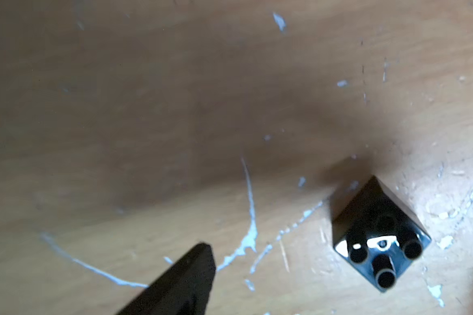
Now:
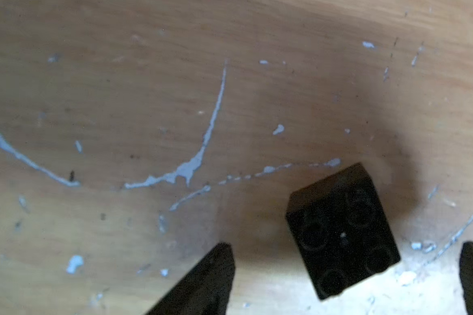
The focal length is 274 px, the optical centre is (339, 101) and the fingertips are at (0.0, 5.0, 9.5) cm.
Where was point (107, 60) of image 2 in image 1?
[157, 193]
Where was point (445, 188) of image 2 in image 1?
[449, 163]
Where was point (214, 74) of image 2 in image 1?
[236, 165]
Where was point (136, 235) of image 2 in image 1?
[236, 299]
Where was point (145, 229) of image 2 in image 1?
[240, 293]
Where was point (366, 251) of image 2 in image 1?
[402, 247]
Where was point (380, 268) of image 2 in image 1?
[417, 255]
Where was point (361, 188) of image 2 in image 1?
[379, 205]
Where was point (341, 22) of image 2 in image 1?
[313, 76]
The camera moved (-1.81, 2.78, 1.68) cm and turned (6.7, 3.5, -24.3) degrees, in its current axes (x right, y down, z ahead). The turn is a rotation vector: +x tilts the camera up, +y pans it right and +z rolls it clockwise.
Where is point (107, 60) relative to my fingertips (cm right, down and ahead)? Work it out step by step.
Same point in image 1: (157, 193)
Lens distortion: small, but non-square pixels can throw off triangulation
Estimated depth: about 10.0 cm
Right of the camera = (x - centre x) * depth / focal length = (107 - 339) * 10.0 / 274 = -8.5 cm
Down from the camera = (y - centre y) * depth / focal length = (60 - 101) * 10.0 / 274 = -1.5 cm
Offset = (right, down, depth) - fingertips = (-8.5, -1.5, 10.0) - (0.0, 5.0, 9.5) = (-8.5, -6.5, 0.5) cm
Between the fingers? no
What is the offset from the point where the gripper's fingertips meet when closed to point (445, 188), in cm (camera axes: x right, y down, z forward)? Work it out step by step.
Same point in image 1: (449, 163)
Lens distortion: small
Without the rotation = (449, 163) rotated by (-6.7, -3.5, 24.3) degrees = (392, 233)
Disparity in x = 392 - 445 = -53 px
Pixels from centre = 392 - 339 = 53 px
Depth = (focal length * move right - pixels from centre * move ahead) / disparity = (274 * (-1.81) - 53 * 1.68) / (-53) = (-495.94 - 89.04) / (-53) = -584.98 / (-53) = 11.0 cm
Right of the camera: about 4.3 cm
Down from the camera: about 3.3 cm
Offset = (right, down, depth) - fingertips = (4.3, 3.3, 11.0) - (0.0, 5.0, 9.5) = (4.3, -1.7, 1.5) cm
Between the fingers? no
